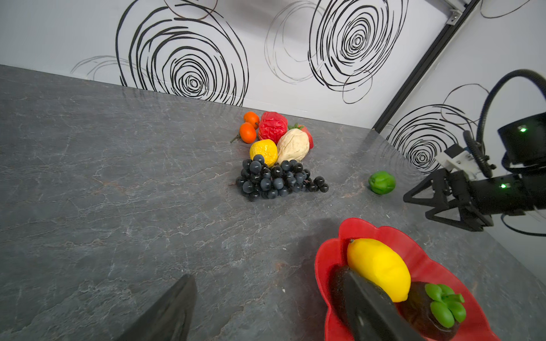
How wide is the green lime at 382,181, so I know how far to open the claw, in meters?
0.059m
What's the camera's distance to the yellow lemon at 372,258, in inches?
9.6in
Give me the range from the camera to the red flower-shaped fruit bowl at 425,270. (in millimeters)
292mm
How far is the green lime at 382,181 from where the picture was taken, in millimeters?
446mm
